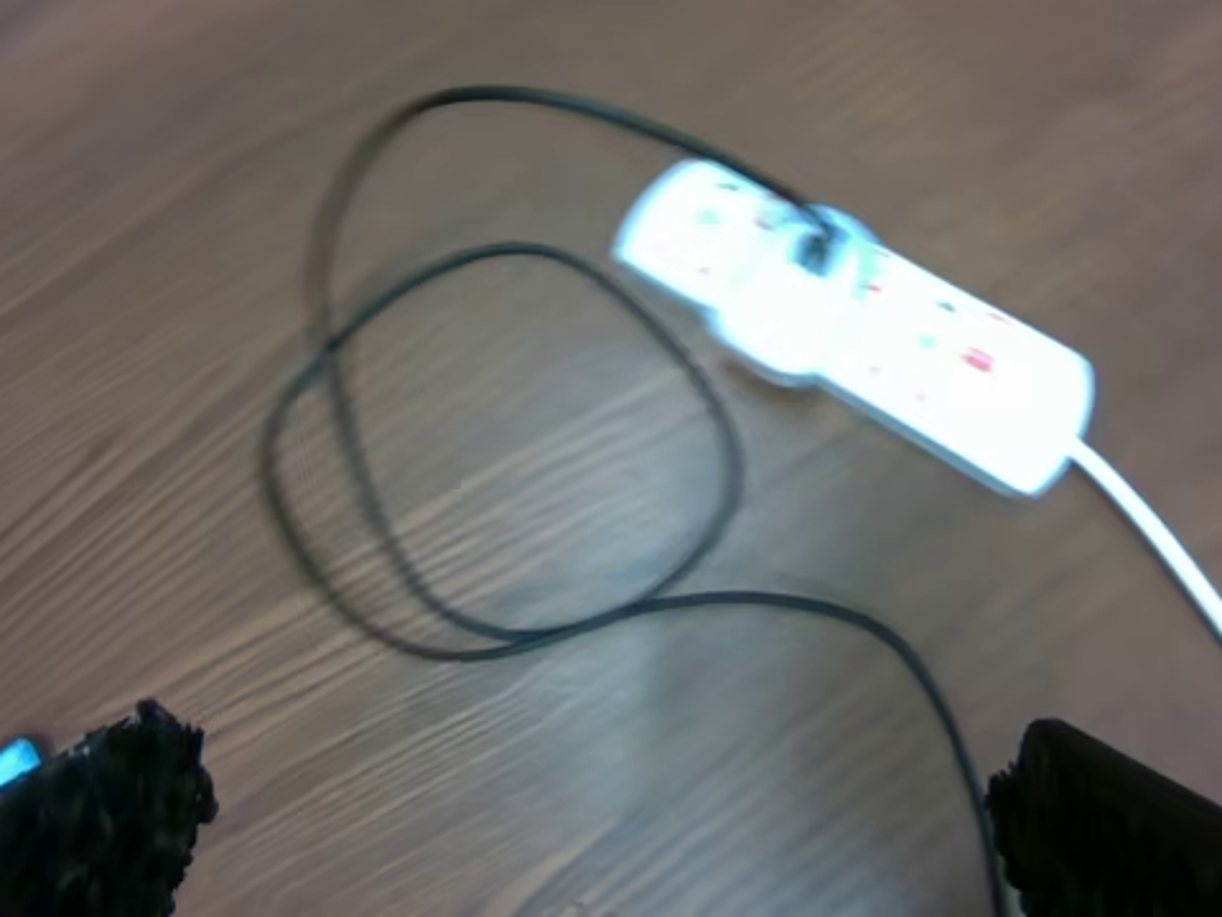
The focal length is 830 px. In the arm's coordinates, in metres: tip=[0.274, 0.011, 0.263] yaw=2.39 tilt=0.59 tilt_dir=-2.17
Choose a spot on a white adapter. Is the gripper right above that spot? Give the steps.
White adapter: at (864, 329)
Spot straight below the gripper: (683, 626)
Error right in the image ≈ 0.079 m
Error up in the image ≈ 0.125 m
Image right, in the arm's axes = (cos(yaw), sin(yaw)) = (cos(2.39), sin(2.39)) = (-0.731, 0.683)
Image up, in the arm's axes = (-sin(yaw), cos(yaw)) = (-0.683, -0.731)
Move = error right · image right + error up · image up = 0.079 · (-0.731, 0.683) + 0.125 · (-0.683, -0.731) = (-0.143, -0.037) m
New position = tip + move = (0.274, 0.011) + (-0.143, -0.037) = (0.131, -0.026) m
Distance to move = √((-0.143)² + (-0.037)²) = 0.148 m
Lined up (within 0.02 m)? 0.148 ≥ 0.02, so no
